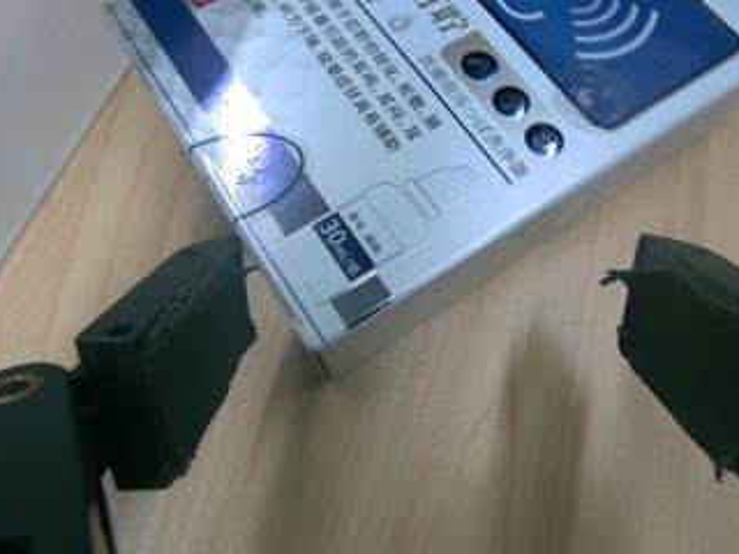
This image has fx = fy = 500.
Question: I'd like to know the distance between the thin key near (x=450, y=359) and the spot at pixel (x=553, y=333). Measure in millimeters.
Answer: not in frame

Question: Give a pixel on the box, and its distance along the optical axis in millimeters.
Answer: (x=423, y=151), 97 millimeters

